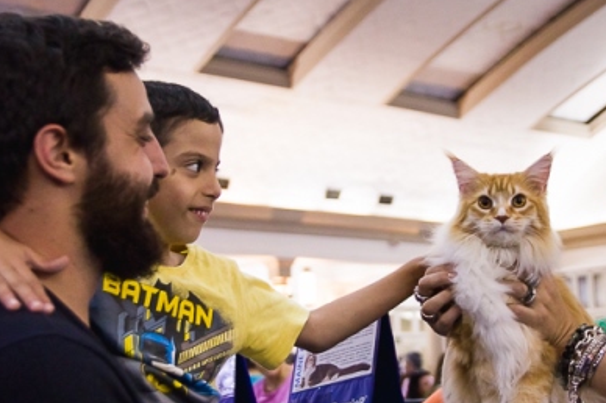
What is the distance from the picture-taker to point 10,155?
3.85ft

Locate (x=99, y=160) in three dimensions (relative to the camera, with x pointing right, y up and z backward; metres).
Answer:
(-0.28, 0.06, -1.21)

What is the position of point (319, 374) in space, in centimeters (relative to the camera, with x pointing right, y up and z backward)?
(5, -53, -270)

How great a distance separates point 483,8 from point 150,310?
405 inches

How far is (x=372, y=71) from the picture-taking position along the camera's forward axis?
39.4 ft

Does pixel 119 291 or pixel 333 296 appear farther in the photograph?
pixel 333 296

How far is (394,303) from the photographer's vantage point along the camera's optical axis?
2.16m

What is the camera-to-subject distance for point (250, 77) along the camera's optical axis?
38.7ft

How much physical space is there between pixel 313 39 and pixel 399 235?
13.8 feet

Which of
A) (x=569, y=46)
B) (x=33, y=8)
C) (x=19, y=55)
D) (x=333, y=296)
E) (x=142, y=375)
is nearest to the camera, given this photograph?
(x=19, y=55)

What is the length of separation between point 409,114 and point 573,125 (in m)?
3.26

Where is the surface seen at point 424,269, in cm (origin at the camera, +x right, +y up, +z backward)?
(28, -16, -207)

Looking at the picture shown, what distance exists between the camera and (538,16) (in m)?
12.2

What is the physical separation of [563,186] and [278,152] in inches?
202

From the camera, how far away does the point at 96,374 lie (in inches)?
39.6

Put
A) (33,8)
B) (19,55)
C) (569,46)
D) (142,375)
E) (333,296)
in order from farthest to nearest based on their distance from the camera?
(333,296) > (569,46) > (33,8) > (142,375) > (19,55)

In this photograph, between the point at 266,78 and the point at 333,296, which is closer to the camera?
the point at 266,78

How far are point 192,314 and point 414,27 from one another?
9.97 meters

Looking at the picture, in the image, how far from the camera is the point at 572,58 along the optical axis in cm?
1271

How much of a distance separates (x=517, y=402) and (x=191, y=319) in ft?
2.23

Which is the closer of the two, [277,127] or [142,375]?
[142,375]

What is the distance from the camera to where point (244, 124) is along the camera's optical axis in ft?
40.6

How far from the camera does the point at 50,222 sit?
1.19m
